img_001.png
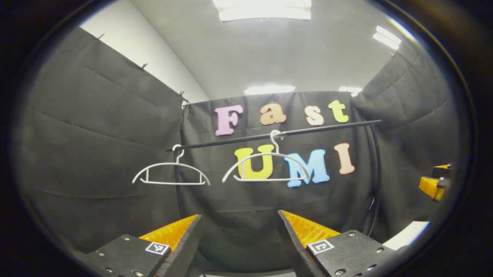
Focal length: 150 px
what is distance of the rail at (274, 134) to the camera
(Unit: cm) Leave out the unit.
52.0

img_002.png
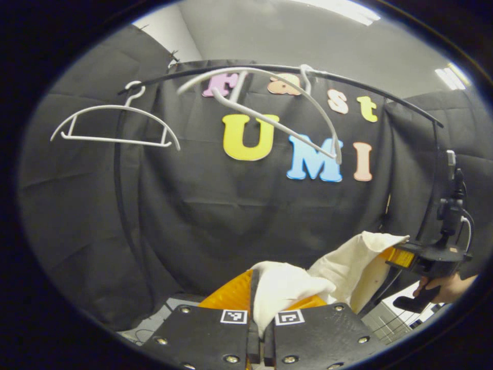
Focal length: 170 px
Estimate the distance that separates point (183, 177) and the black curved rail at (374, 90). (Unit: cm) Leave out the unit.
88.5

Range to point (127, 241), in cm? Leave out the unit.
65.3

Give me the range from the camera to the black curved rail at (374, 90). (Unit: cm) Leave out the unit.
23.0

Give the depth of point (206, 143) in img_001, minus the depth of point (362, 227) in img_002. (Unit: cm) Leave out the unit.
-27.0

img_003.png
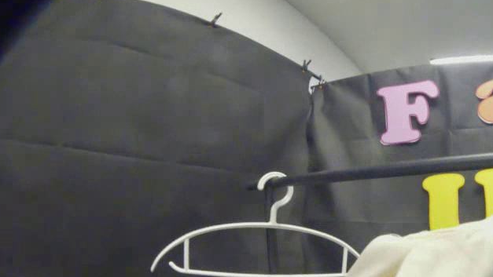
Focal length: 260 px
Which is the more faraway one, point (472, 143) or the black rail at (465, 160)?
point (472, 143)

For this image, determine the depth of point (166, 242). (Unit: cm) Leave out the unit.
69.2

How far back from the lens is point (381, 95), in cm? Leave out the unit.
108.3

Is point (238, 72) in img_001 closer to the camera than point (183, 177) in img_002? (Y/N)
N

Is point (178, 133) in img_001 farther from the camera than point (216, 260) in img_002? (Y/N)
Y

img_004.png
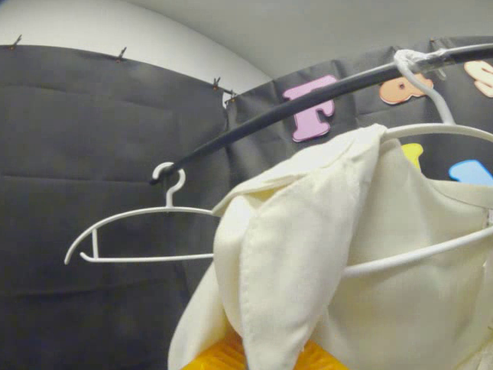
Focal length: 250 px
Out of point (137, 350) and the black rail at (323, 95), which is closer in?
black rail at (323, 95)

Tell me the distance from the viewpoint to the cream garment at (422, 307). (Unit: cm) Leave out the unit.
11.5

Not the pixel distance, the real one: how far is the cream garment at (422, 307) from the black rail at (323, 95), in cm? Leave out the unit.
23.0

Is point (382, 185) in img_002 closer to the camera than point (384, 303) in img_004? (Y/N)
N

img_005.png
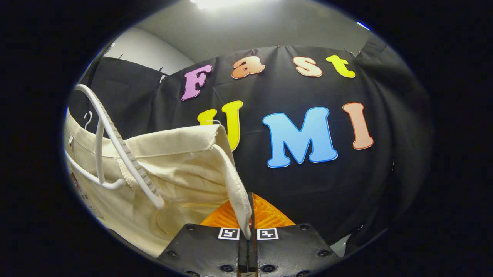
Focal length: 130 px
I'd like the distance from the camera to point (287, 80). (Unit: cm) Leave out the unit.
57.7

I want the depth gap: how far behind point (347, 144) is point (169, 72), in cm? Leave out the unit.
102.9

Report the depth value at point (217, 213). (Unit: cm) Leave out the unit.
9.5

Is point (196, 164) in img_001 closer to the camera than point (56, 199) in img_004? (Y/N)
N

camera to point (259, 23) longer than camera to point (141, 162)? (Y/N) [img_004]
Y

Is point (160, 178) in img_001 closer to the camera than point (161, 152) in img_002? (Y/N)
N

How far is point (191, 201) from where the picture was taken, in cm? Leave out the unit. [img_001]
98.1

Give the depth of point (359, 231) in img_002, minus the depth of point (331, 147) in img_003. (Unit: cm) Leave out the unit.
-27.8

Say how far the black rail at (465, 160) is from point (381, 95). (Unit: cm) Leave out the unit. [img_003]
103.3

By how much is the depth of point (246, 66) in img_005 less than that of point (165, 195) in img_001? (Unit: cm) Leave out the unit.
24.1

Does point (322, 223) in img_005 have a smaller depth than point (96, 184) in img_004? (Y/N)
Y

